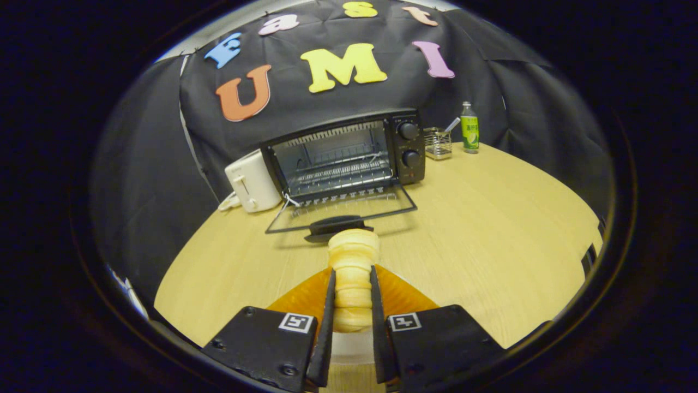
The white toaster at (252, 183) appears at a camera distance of 38 centimetres.
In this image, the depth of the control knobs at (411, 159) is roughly 34 centimetres.
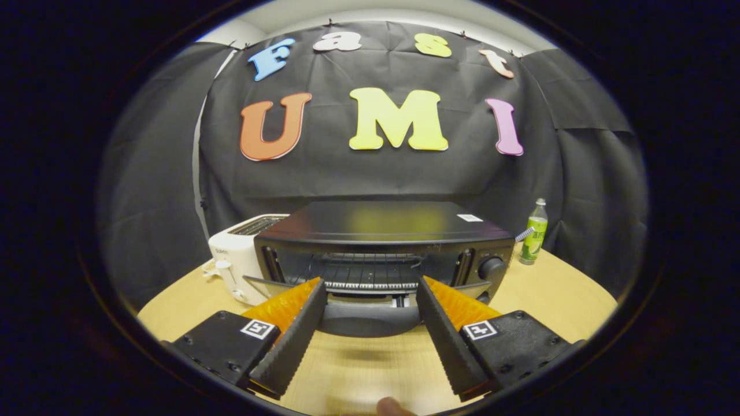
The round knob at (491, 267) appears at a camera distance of 18 centimetres.
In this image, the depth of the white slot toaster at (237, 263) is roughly 22 centimetres.
